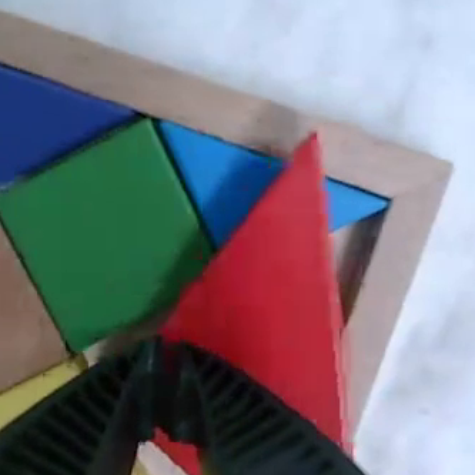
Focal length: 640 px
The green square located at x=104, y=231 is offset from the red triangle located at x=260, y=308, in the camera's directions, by 2.9 cm to the left, 1.4 cm up and 0.8 cm forward.
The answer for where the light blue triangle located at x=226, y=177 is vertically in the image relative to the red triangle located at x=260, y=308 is up.
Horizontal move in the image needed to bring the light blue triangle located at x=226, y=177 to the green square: left.
